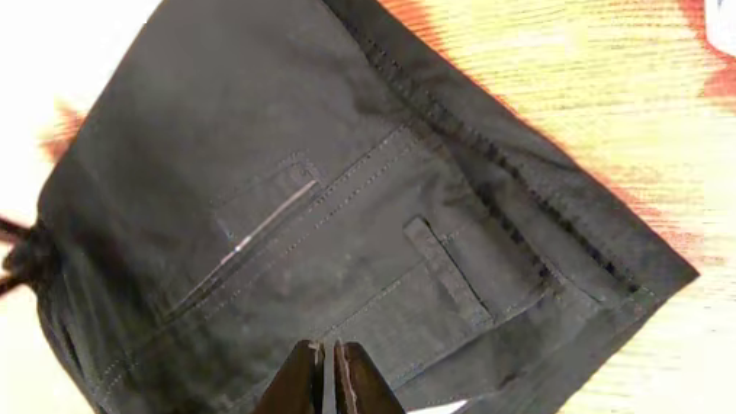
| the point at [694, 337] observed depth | 205 mm. |
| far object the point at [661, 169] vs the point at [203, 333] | The point at [203, 333]. |
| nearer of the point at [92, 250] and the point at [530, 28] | The point at [530, 28]. |
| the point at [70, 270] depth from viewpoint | 279 mm. |
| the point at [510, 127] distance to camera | 214 mm. |
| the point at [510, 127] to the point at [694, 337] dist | 114 mm. |
